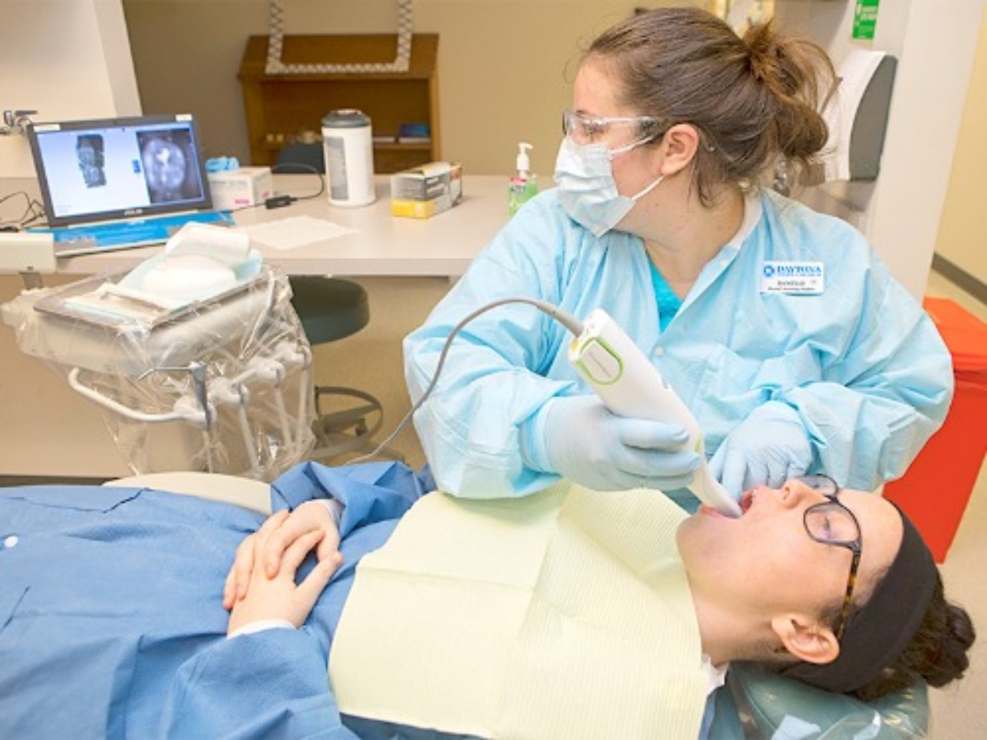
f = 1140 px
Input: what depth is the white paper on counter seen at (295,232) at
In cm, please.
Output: 210.0
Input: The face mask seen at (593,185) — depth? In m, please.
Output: 1.408
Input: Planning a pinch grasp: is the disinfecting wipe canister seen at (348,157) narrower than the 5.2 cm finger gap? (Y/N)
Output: N
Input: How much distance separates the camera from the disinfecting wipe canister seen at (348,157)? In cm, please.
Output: 224.6
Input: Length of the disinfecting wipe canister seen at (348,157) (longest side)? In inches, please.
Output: 7.5
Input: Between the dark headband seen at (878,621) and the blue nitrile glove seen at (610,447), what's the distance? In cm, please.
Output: 34.2
